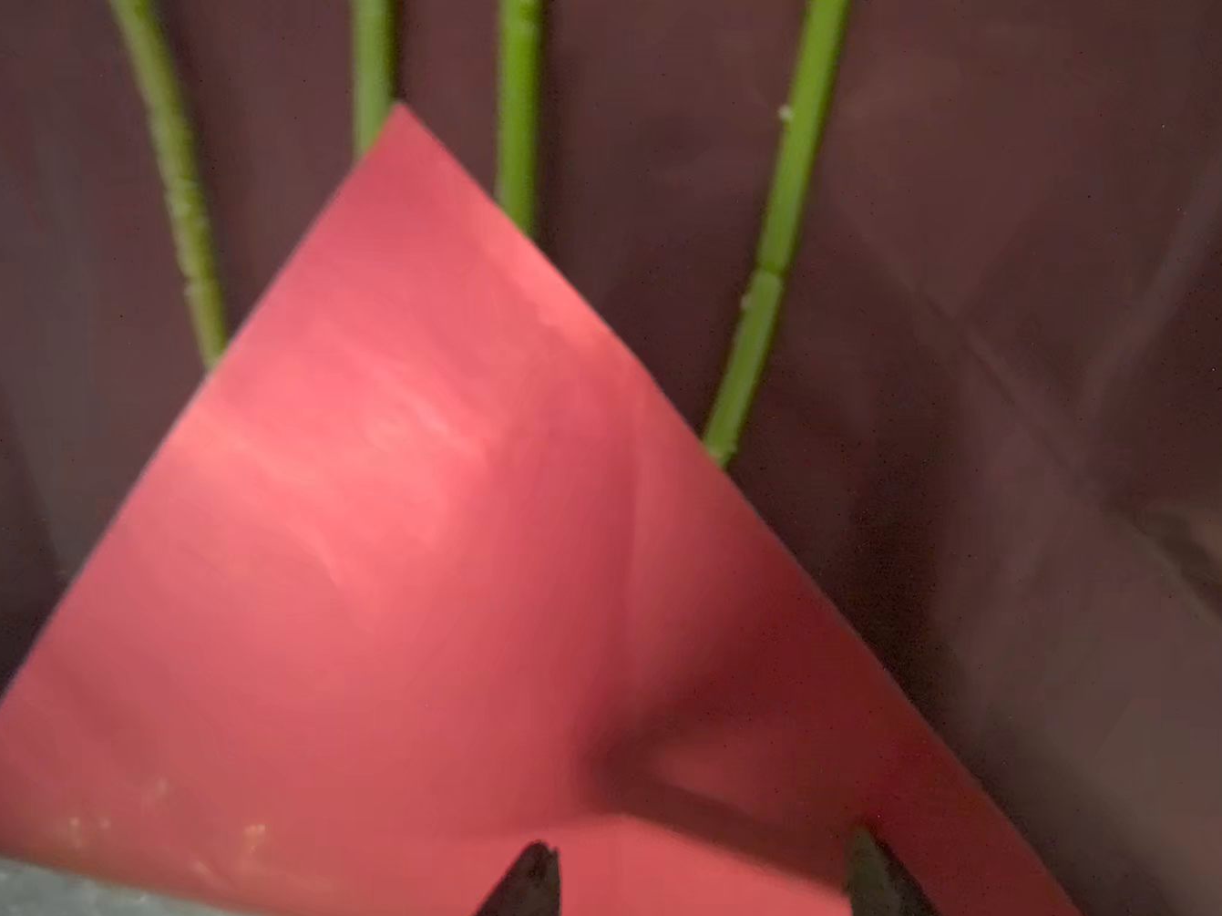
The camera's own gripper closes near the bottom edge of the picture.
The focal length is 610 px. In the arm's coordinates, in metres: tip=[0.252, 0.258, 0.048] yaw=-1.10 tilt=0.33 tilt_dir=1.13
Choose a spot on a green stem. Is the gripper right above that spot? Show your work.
Green stem: at (745, 351)
Where the gripper would land: (729, 751)
Error right in the picture ≈ 0.003 m
Error up in the picture ≈ 0.075 m
Picture right, in the arm's axes = (cos(yaw), sin(yaw)) = (cos(-1.10), sin(-1.10)) = (0.454, -0.891)
Picture up, in the arm's axes = (-sin(yaw), cos(yaw)) = (0.891, 0.454)
Move = error right · picture right + error up · picture up = 0.003 · (0.454, -0.891) + 0.075 · (0.891, 0.454) = (0.068, 0.031) m
New position = tip + move = (0.252, 0.258) + (0.068, 0.031) = (0.320, 0.289) m
Distance to move = √(0.068² + 0.031²) = 0.075 m
Lined up (within 0.02 m)? 0.075 ≥ 0.02, so no
